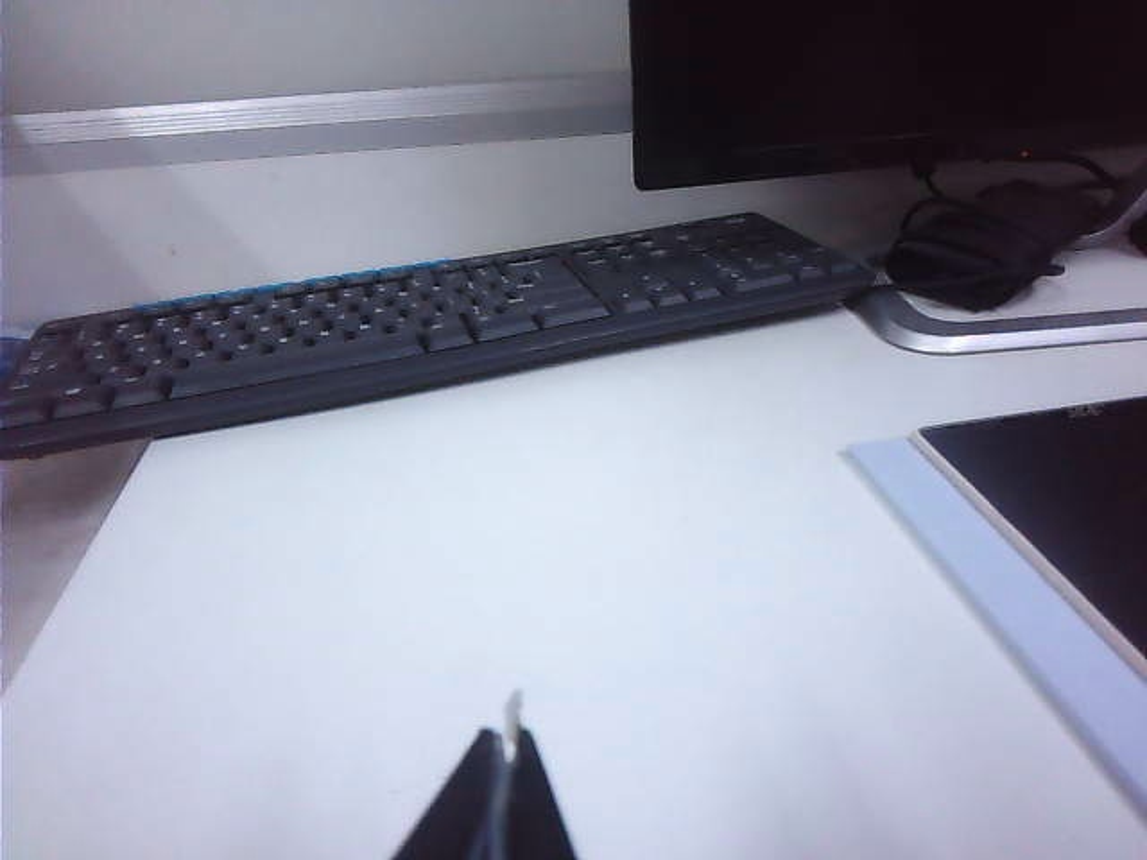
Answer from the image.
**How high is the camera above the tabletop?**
18cm

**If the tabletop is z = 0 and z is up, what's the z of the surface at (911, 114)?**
10cm

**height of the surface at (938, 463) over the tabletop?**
0cm

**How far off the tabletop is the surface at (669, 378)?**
0cm

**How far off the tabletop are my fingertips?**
10cm

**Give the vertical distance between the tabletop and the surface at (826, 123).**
10cm

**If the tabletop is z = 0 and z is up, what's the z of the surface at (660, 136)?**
10cm

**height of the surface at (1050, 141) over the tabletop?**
9cm

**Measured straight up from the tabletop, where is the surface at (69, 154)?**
9cm

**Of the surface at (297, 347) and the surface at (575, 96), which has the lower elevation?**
the surface at (297, 347)

